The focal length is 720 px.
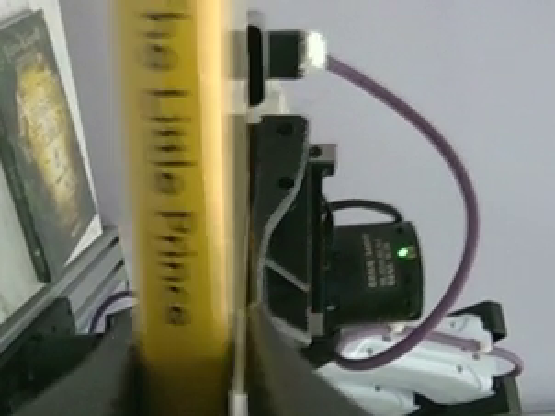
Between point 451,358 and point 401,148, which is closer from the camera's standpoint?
point 451,358

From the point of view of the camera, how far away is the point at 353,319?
390 mm

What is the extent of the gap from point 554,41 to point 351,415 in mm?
786

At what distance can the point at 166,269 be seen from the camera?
0.350 feet

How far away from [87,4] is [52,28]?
74 mm

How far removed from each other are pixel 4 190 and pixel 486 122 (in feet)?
1.704

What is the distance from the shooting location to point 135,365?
0.352 feet

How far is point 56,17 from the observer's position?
74.3 cm

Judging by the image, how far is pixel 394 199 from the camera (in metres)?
0.850

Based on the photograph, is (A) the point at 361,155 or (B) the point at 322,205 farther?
(A) the point at 361,155

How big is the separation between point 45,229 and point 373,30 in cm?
41.2

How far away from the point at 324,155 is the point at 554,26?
55.0 centimetres

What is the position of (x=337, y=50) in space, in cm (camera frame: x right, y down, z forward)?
(6.4, -17.2, 80.3)

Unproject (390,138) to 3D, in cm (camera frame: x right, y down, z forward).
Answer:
(12.5, -7.7, 83.0)

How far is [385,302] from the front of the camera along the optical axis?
15.12 inches

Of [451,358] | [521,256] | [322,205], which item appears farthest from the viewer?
[521,256]

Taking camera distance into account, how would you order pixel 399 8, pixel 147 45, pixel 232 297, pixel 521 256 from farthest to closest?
pixel 521 256, pixel 399 8, pixel 232 297, pixel 147 45

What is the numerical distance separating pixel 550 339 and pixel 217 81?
2.855 ft

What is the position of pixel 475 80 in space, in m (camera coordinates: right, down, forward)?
(0.211, -0.138, 0.807)

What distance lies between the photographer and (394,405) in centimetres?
56.0

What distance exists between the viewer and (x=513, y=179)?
0.835 metres

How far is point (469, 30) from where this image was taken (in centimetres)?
79.4

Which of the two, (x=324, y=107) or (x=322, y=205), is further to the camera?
(x=324, y=107)
